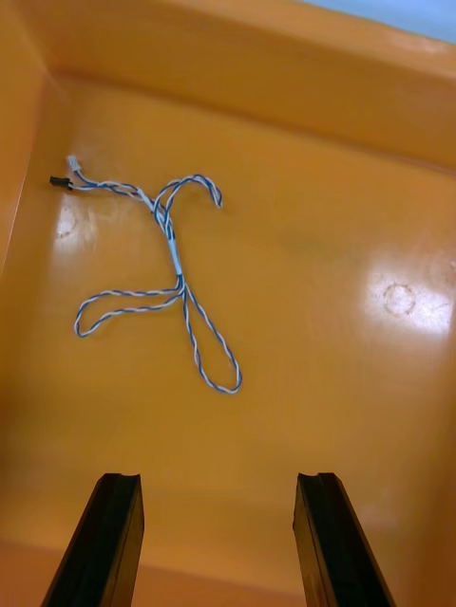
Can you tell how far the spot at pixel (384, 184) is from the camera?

Measured from the camera, the spot at pixel (384, 184) is 22 centimeters away.

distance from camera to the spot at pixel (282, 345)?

The spot at pixel (282, 345) lies at roughly 22 centimeters from the camera.

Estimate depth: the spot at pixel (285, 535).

The spot at pixel (285, 535) lies at roughly 22 centimeters from the camera.

